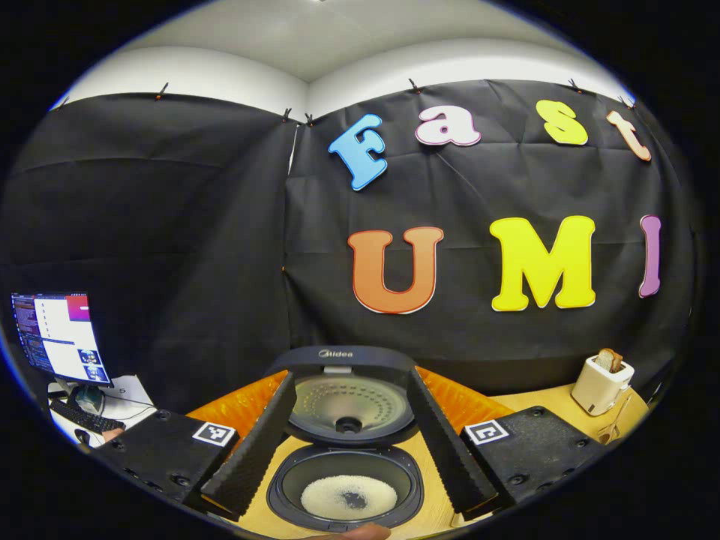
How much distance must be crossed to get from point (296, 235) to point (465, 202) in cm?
59.2

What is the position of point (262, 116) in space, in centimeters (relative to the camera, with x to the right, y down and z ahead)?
(-42.9, -77.4, 78.0)

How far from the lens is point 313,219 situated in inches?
33.00

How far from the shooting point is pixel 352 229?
0.779m

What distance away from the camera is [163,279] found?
591 mm

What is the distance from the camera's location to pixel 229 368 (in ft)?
2.316

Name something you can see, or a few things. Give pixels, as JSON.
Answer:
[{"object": "cooker", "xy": [348, 450]}]

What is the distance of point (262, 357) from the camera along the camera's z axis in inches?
30.75

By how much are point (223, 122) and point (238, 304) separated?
0.826 m

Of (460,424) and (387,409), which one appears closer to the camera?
(460,424)

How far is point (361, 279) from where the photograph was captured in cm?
74.4

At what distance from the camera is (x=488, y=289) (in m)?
0.581

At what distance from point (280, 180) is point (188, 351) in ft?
2.726

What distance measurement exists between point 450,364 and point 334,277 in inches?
19.19

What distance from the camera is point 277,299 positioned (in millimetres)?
846

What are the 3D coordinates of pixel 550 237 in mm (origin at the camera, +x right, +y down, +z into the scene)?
(505, -99, 475)

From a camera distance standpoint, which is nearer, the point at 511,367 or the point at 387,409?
the point at 387,409

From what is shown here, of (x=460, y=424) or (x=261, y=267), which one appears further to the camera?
(x=261, y=267)
